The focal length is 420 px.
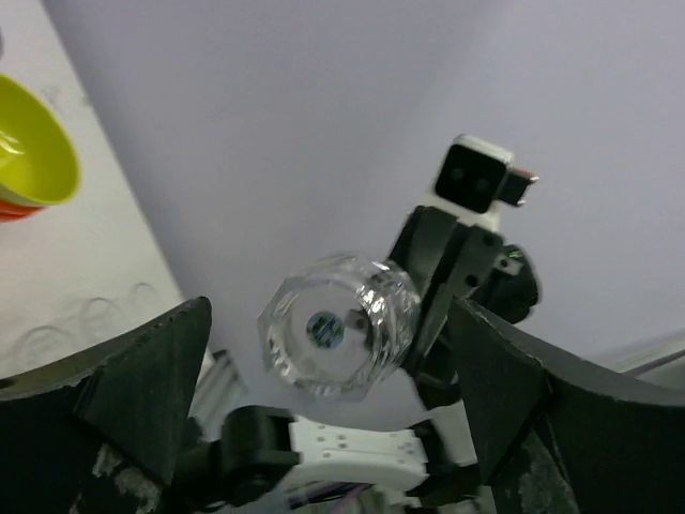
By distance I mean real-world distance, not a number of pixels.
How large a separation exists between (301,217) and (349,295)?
579 mm

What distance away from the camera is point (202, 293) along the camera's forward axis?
734mm

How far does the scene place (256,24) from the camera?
26.23 inches

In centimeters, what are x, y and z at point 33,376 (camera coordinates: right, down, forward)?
(-6.4, 2.3, 8.3)

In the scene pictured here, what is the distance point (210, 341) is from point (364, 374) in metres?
0.655

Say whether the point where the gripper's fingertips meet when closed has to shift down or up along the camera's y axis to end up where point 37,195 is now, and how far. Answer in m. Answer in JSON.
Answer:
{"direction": "up", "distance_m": 0.081}

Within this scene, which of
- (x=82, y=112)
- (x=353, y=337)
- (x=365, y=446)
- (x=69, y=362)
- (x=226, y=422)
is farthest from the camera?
(x=82, y=112)

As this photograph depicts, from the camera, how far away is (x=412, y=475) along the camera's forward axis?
1.636 ft

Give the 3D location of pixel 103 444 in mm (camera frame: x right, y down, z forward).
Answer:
(-51, 38, 85)

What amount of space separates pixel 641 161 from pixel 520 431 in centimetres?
77.7

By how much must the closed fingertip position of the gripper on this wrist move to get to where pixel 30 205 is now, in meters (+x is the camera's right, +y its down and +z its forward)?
(-0.246, -0.068, 0.181)

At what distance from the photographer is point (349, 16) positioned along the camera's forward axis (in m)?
0.667

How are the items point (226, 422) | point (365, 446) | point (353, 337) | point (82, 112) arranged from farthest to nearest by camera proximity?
point (82, 112), point (365, 446), point (226, 422), point (353, 337)

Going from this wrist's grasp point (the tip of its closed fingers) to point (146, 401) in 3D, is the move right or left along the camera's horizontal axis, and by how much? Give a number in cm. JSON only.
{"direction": "left", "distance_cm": 4.2}

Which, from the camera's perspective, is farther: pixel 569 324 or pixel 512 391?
pixel 569 324

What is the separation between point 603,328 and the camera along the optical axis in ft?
2.425

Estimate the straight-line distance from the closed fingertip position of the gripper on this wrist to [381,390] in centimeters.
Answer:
66.6

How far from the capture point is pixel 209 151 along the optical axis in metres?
0.695

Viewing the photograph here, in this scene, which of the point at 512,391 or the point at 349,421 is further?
the point at 349,421

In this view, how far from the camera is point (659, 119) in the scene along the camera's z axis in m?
0.675

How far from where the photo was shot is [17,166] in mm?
365

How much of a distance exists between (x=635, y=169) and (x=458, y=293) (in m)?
0.643

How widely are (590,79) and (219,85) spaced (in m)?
0.602

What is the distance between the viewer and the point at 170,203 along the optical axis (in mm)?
706

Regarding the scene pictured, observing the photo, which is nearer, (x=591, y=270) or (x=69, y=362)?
(x=69, y=362)

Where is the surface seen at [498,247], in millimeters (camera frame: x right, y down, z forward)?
(90, -7, 252)

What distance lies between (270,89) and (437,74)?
0.275m
